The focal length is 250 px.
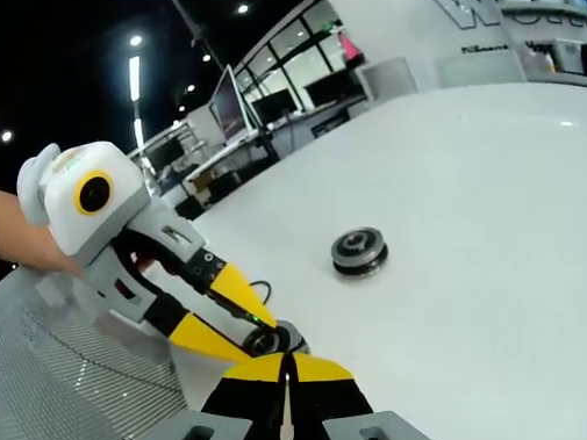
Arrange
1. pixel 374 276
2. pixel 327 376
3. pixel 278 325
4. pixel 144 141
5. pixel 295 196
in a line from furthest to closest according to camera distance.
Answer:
pixel 144 141 > pixel 295 196 > pixel 374 276 > pixel 278 325 > pixel 327 376

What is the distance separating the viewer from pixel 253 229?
1.140 ft

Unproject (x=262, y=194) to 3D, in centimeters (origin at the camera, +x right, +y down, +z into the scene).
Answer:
(-6.3, -5.1, 48.7)

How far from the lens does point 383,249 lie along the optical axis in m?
0.169

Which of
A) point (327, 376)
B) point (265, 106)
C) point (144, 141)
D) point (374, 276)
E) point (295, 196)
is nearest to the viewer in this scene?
point (327, 376)

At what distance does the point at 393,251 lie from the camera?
0.177 metres

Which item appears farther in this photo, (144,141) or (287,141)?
(144,141)

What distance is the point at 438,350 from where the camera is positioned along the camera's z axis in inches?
3.76

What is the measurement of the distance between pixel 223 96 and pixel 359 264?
0.836m

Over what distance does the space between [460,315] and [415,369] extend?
4.0 cm

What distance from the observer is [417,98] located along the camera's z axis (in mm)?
784

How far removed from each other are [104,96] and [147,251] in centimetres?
374.3

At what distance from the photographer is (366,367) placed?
10.8cm

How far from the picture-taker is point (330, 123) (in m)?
2.113

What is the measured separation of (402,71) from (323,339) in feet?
5.987

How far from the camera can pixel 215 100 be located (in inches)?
35.45

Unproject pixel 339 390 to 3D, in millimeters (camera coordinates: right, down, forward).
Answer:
(16, 55, 65)

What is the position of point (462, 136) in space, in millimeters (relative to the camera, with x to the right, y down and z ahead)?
(268, -136, 308)

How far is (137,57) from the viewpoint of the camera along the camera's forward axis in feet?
6.243

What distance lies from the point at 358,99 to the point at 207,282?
2.350m

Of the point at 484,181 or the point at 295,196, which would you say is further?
the point at 295,196

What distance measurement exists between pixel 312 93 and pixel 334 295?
3586 millimetres

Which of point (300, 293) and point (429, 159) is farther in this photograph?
point (429, 159)
